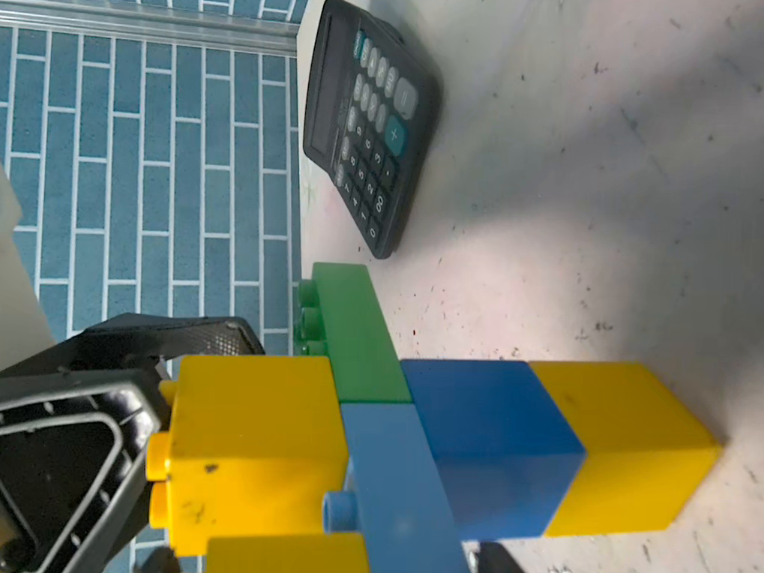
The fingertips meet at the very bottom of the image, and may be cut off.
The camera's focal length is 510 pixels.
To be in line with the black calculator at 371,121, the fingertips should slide 3 cm right.
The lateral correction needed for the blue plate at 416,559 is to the right.
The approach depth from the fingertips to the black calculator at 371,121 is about 28 cm.
